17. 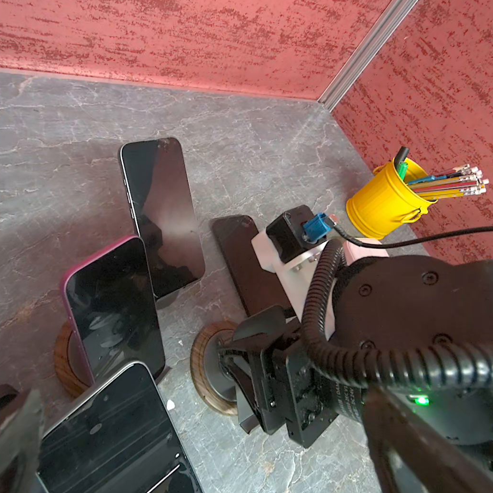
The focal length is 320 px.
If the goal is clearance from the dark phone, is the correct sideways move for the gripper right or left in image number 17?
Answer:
Right
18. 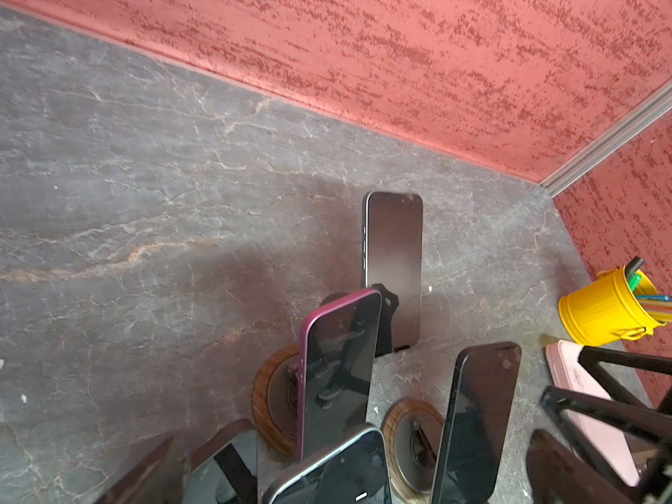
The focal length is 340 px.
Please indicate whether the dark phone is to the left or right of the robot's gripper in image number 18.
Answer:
Right
